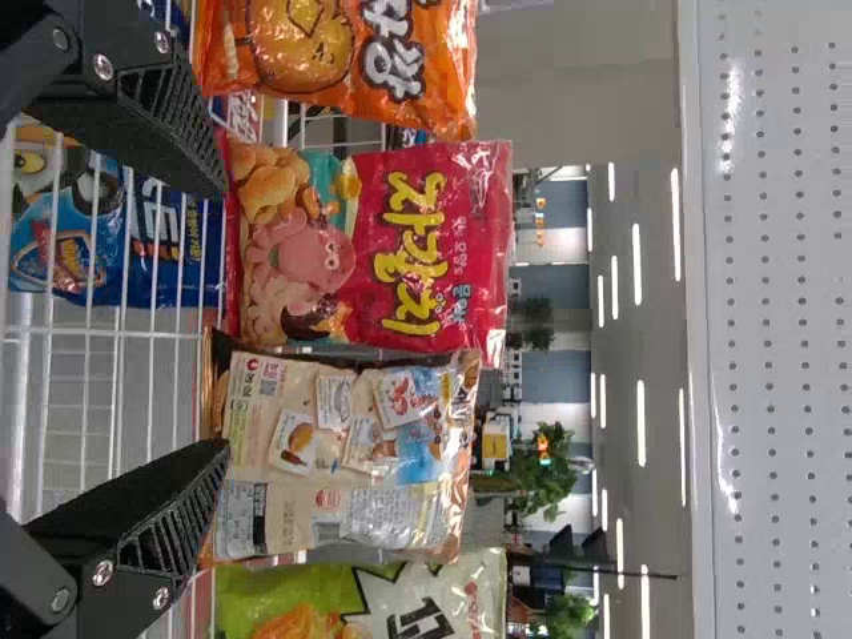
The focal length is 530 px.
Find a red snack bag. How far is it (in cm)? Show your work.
Location: (377, 249)
Edge pixels: (231, 250), (505, 253)
Size in pixels = sqrt((505 - 231)^2 + (253 - 250)^2) = 274 px
Actual size: about 21.1 cm
Distance from the camera = focal length * actual size / size in pixels = 530 * 21.1 / 274 = 40.8 cm
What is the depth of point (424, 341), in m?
0.40
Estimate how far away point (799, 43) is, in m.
0.40
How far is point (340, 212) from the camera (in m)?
0.39
